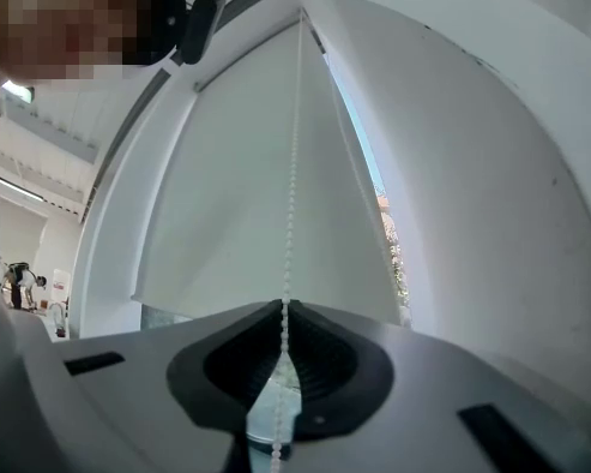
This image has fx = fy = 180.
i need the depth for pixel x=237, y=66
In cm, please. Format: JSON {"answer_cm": 62.0}
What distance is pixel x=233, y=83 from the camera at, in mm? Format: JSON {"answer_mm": 564}
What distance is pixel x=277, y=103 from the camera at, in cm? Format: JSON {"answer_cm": 37.0}
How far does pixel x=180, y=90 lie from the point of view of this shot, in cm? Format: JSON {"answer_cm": 71.0}
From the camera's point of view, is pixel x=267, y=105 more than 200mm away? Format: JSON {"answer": true}
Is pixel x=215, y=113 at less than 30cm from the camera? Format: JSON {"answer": false}
